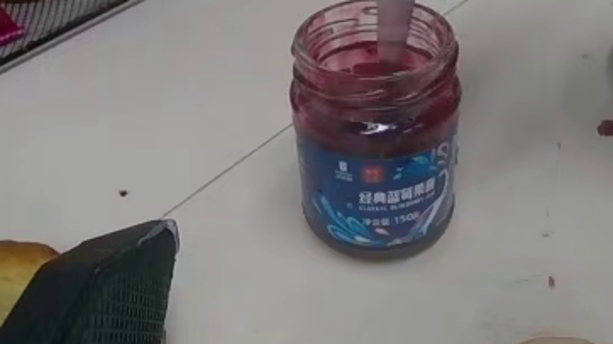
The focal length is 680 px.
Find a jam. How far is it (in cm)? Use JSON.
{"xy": [373, 107], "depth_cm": 20.2}
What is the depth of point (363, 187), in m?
0.22
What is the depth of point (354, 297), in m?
0.24
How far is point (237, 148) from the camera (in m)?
0.31
